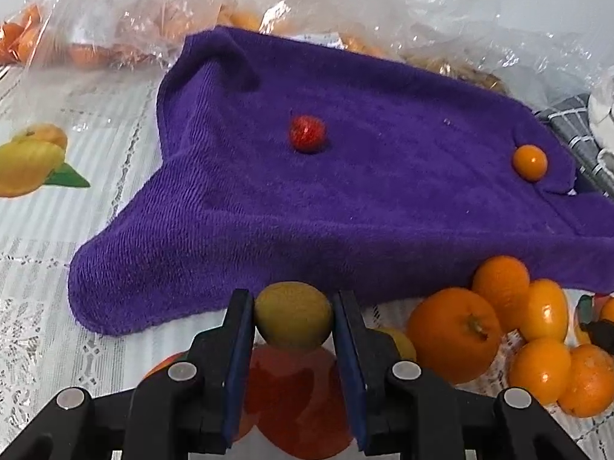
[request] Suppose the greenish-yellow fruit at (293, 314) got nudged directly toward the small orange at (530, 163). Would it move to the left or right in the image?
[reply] Right.
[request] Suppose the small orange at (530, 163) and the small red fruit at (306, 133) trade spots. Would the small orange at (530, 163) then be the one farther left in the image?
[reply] Yes.
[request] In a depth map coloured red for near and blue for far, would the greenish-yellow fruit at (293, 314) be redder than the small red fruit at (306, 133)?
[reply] Yes.
